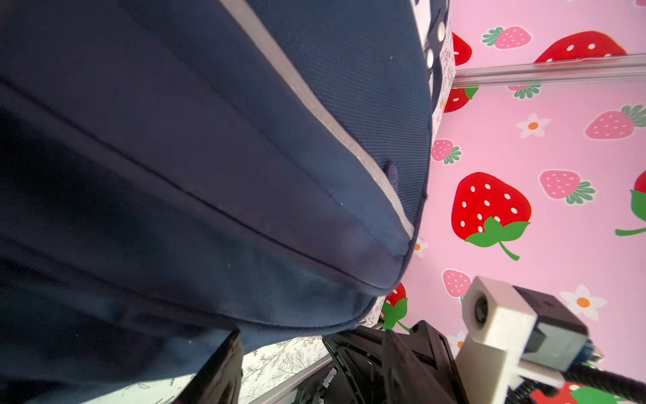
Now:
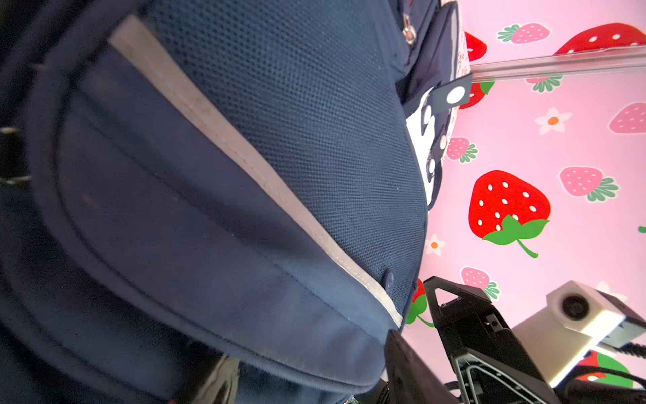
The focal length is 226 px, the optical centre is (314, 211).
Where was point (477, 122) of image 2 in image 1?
[461, 126]
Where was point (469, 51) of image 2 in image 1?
[455, 54]
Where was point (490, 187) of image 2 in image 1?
[472, 188]
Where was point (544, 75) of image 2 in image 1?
[525, 82]
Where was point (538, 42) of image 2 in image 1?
[520, 48]
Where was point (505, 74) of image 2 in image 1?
[488, 80]
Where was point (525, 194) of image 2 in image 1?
[506, 196]
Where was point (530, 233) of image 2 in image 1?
[511, 235]
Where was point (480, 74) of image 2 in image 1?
[465, 79]
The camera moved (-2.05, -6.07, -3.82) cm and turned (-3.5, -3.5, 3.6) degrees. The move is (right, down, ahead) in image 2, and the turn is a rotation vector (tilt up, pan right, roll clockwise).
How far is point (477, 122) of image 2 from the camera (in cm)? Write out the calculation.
In image 1: (461, 126)
Lens distortion: small
Without the rotation = (461, 126) rotated by (3.5, 3.5, -3.6) degrees = (479, 95)
Disparity in y = 95 − 122 = -27 px
Pixels from centre = 95 − 211 = -116 px
Depth = (focal length × move down − pixels from centre × move ahead) ÷ disparity = (226 × (-6.07) − (-116) × (-3.82)) ÷ (-27) = (-1371.82 − 443.12) ÷ (-27) = -1814.94 ÷ (-27) = 67.2 cm
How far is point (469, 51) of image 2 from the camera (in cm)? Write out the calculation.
In image 1: (455, 54)
Lens distortion: small, but non-square pixels can throw off triangulation
Estimated depth ≈ 60.4 cm
